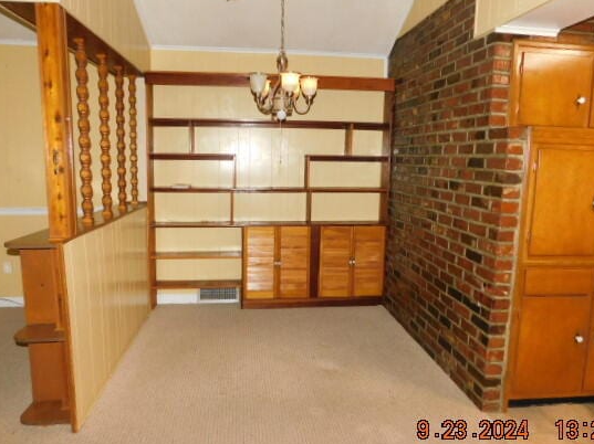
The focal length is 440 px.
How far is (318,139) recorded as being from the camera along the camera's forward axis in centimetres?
459

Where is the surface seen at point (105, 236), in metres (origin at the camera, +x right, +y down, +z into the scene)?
(-1.25, 0.10, 2.92)

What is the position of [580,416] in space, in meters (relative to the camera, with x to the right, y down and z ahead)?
(1.67, 1.15, 2.57)

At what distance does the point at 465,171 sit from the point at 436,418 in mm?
1513

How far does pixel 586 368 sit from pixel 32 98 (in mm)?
4962

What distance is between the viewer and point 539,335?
2561mm

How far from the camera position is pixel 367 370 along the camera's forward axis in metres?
3.12

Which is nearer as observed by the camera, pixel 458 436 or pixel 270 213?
pixel 458 436

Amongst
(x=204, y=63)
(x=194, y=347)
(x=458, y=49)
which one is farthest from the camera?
(x=204, y=63)

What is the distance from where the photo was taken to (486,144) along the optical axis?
101 inches

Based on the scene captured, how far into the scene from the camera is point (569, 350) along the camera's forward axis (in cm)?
260

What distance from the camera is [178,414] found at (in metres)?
2.55

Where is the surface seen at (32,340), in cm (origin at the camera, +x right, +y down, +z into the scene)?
(-141, 63, 238)

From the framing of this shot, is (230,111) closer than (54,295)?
No

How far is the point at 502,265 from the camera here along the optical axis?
2.46 meters

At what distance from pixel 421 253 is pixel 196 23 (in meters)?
2.82

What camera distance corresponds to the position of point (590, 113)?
2.50 meters

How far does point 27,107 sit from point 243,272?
2561 millimetres

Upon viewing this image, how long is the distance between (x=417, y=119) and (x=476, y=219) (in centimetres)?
133

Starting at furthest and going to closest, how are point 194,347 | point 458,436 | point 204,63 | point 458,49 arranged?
1. point 204,63
2. point 194,347
3. point 458,49
4. point 458,436

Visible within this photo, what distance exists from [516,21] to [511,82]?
32 centimetres

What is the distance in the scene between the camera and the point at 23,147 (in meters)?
4.25

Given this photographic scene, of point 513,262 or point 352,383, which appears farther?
point 352,383
